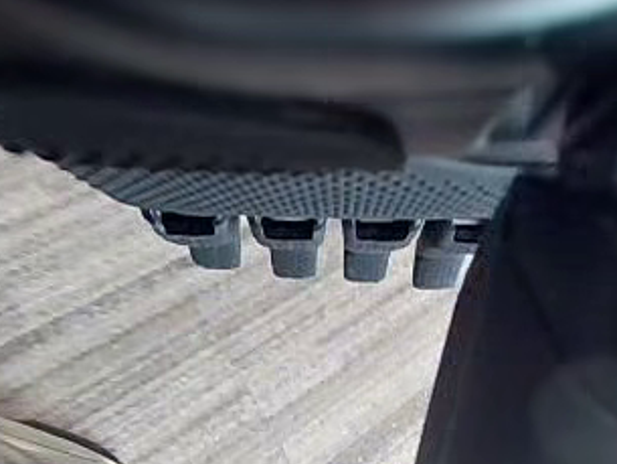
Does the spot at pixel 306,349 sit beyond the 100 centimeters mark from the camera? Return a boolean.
false

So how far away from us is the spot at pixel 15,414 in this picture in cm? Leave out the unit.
51.0

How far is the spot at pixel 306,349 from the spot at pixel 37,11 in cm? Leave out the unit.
60.0

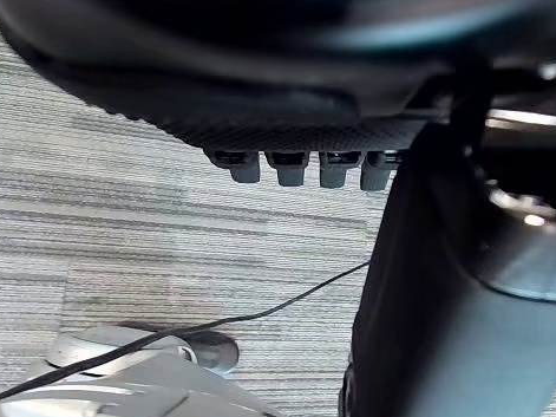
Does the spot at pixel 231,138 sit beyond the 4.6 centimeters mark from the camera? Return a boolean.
true

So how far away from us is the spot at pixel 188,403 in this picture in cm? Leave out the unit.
9.5

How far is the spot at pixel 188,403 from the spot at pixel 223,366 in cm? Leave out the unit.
49.9

